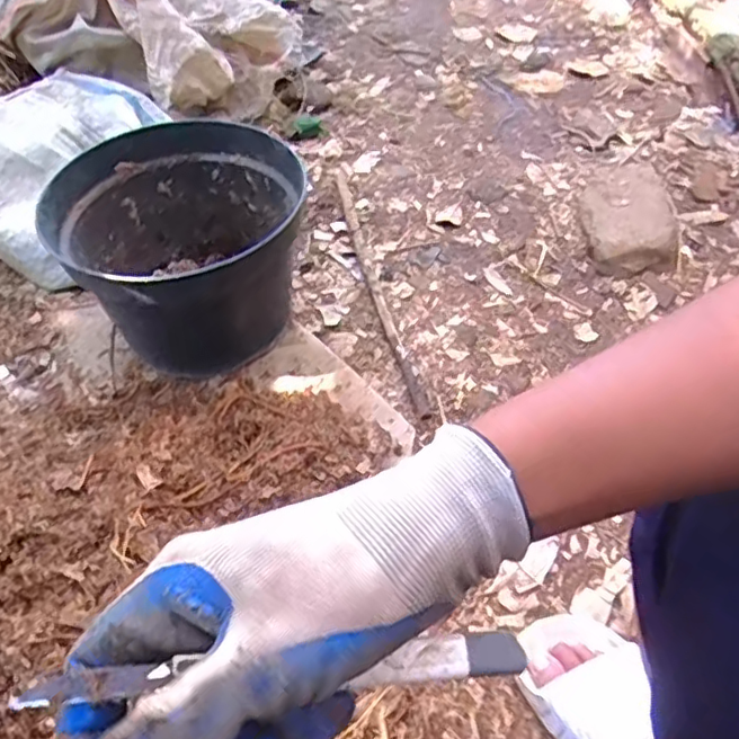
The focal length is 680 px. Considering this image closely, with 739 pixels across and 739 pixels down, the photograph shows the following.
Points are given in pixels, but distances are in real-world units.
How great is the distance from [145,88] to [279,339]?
546 millimetres

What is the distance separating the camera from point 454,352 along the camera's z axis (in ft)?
3.023

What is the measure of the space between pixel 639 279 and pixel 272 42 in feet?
2.446

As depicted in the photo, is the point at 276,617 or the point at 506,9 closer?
the point at 276,617

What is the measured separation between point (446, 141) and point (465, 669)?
1.116 meters

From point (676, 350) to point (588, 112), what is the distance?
1.166m

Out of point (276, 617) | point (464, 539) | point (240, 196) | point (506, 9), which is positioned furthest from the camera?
point (506, 9)

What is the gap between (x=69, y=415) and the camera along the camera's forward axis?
871 mm

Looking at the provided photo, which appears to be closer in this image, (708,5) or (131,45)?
(131,45)

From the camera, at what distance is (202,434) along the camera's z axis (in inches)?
32.12

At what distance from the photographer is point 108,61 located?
1.133 metres

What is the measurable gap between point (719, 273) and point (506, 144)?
0.441 metres

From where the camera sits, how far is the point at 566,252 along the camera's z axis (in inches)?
41.37

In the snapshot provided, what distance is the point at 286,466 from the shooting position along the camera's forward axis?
0.773 metres

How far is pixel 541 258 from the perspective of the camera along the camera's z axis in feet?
3.457

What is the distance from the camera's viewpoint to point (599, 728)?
0.601 meters

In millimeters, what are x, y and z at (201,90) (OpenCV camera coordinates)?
(-289, -478, 1171)

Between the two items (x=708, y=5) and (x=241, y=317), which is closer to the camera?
(x=241, y=317)

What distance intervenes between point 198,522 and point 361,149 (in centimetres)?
74.6

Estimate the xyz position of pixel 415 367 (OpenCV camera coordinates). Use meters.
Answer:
(0.060, -0.002, 0.901)

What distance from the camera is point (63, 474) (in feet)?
2.348

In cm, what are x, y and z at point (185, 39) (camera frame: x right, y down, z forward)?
(-30.3, -54.1, 112.2)

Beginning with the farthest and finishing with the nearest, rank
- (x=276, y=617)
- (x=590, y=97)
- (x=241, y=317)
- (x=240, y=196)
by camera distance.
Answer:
(x=590, y=97)
(x=240, y=196)
(x=241, y=317)
(x=276, y=617)
